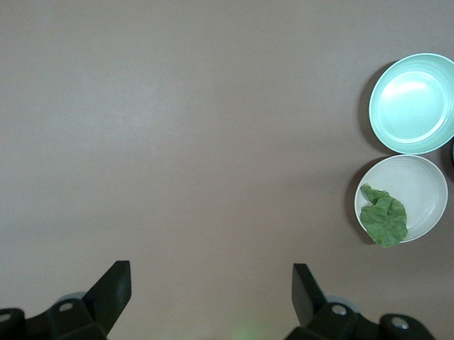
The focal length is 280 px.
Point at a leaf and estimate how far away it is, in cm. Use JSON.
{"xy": [384, 219], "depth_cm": 60.0}
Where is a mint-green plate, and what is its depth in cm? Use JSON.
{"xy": [412, 98], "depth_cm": 56.1}
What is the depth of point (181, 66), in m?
0.559
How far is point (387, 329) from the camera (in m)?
0.093
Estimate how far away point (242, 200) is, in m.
0.613
